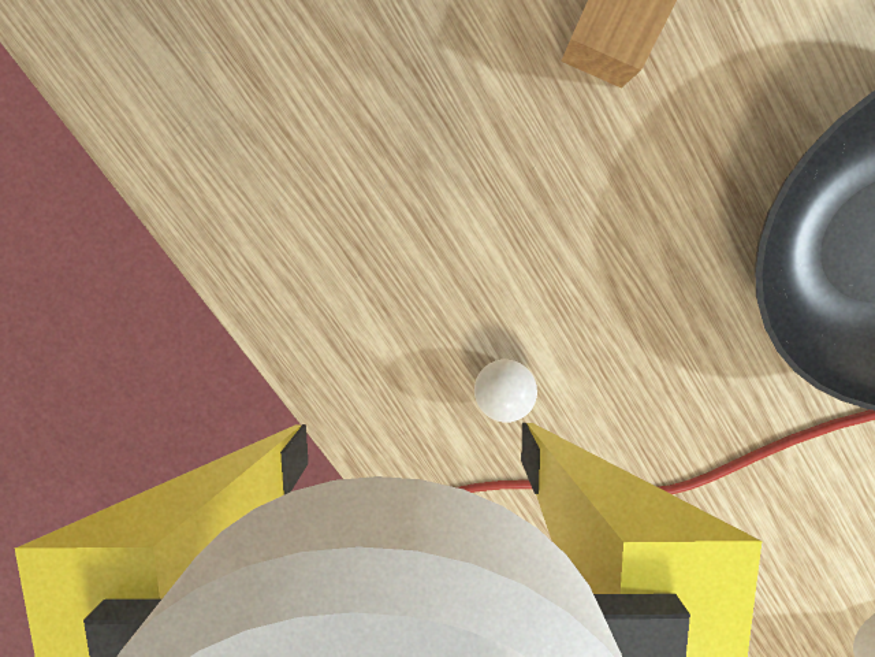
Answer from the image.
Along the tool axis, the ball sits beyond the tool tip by 7.9 cm.
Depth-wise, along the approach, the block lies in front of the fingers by 5.1 cm.
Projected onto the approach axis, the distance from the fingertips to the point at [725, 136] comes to 8.2 cm.
